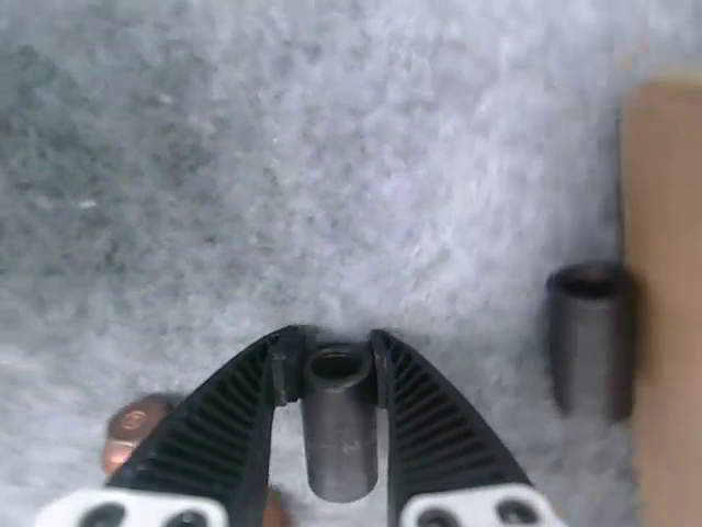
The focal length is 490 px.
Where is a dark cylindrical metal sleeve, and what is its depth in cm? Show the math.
Location: (341, 440)
Edge pixels: (339, 342), (339, 502)
Apparent size = 502 − 342 = 160 px
Real size ≈ 3.8 cm
Distance = focal length × real size ÷ apparent size = 490 × 3.8 ÷ 160 = 11.6 cm
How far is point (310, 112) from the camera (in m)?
0.099
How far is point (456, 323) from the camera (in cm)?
12.1
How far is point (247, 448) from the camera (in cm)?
8.6
